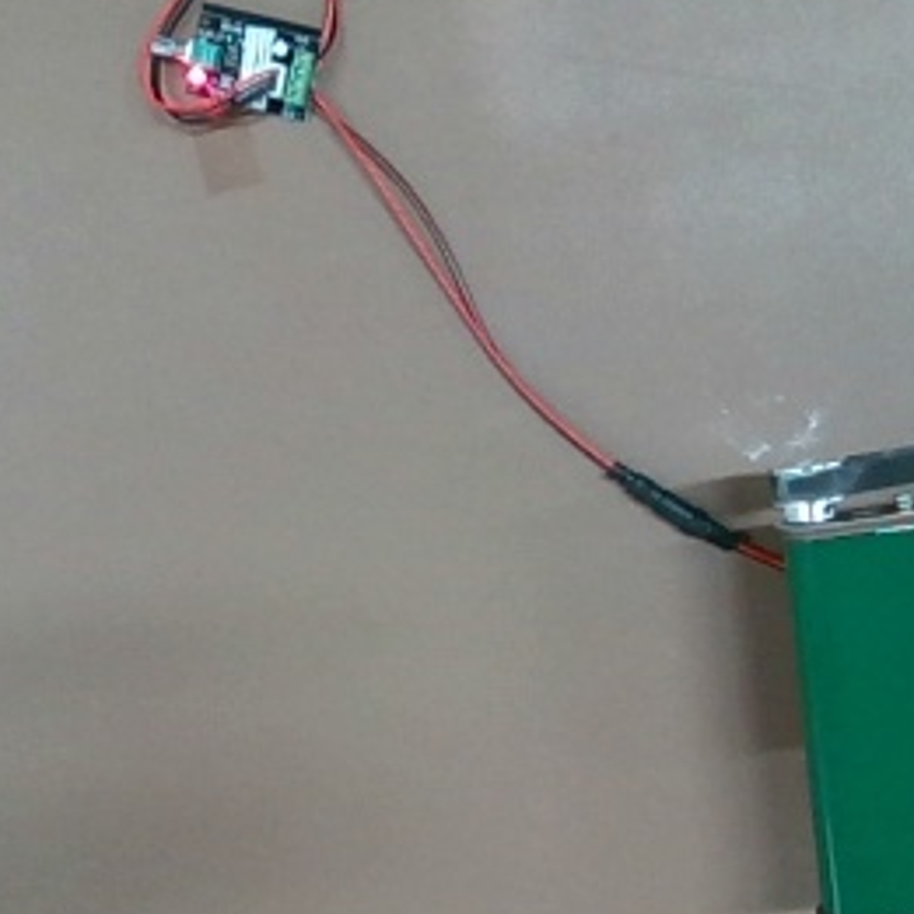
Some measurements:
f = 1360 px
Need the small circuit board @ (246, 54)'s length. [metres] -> 0.052m
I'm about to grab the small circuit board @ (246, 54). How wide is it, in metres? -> 0.036m
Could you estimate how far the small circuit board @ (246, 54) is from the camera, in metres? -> 0.529m
